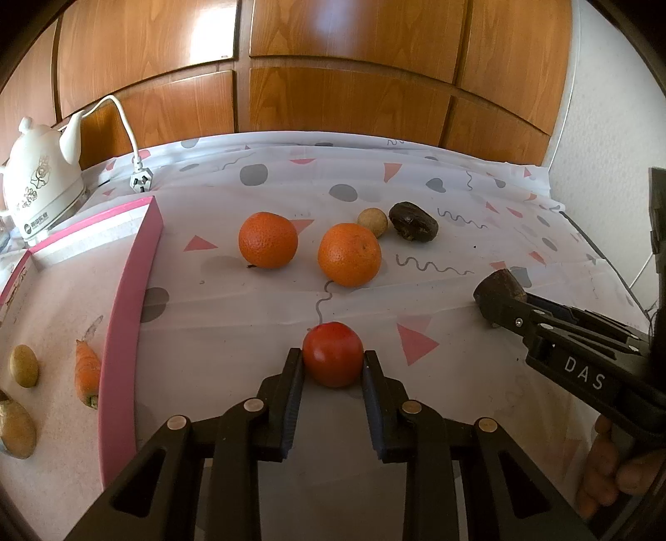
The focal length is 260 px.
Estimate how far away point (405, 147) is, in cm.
39.4
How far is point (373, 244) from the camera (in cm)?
15.5
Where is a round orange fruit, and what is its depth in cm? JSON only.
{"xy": [267, 237], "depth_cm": 14.8}
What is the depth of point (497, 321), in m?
0.132
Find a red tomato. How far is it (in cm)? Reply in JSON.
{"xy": [331, 348], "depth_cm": 10.6}
